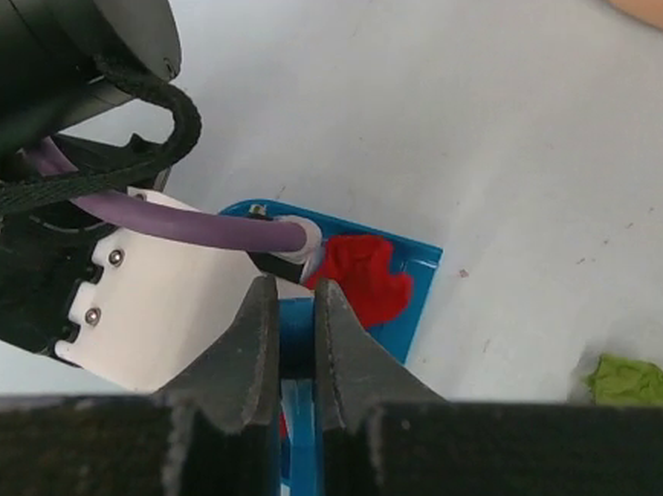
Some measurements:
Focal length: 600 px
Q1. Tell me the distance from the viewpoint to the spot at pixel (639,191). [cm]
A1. Maybe 30.2 cm.

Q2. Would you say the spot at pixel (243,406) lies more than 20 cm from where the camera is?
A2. No.

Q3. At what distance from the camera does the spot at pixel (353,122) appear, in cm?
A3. About 33.2 cm.

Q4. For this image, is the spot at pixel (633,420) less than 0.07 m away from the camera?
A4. Yes.

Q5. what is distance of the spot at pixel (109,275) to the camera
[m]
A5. The spot at pixel (109,275) sits about 0.183 m away.

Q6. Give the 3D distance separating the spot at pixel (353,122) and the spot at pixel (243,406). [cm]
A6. Roughly 27.3 cm.

